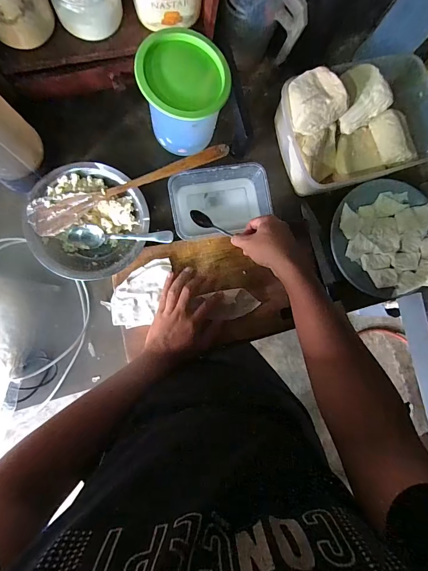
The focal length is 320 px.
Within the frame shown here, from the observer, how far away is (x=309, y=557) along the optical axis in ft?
0.602

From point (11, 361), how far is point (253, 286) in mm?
404

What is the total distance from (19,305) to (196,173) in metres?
0.359

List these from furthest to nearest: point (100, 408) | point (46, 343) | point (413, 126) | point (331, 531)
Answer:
1. point (413, 126)
2. point (46, 343)
3. point (100, 408)
4. point (331, 531)

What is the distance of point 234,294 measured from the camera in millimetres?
550

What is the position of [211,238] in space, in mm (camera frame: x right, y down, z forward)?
(-4, -83, 558)

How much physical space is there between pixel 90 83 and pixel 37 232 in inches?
10.30

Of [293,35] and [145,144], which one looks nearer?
[293,35]

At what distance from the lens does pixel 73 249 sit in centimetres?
53.5

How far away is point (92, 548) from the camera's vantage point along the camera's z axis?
0.636ft

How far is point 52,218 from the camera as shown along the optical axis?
0.493 m

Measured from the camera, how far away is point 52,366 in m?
0.525

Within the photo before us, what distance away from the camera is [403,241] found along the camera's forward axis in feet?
2.014

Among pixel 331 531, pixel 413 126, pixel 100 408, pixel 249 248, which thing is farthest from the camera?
pixel 413 126

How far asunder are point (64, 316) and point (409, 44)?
0.751 meters

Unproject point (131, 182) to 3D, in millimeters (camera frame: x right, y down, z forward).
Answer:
(-133, -168, 518)

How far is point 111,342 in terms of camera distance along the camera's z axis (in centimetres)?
54.9

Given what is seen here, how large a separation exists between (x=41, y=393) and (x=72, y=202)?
320 millimetres

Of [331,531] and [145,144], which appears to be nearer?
[331,531]

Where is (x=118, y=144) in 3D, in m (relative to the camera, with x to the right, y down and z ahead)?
(-0.183, -0.273, 0.614)

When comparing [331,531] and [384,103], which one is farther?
[384,103]

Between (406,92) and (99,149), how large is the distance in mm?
585

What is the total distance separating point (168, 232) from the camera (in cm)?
51.0
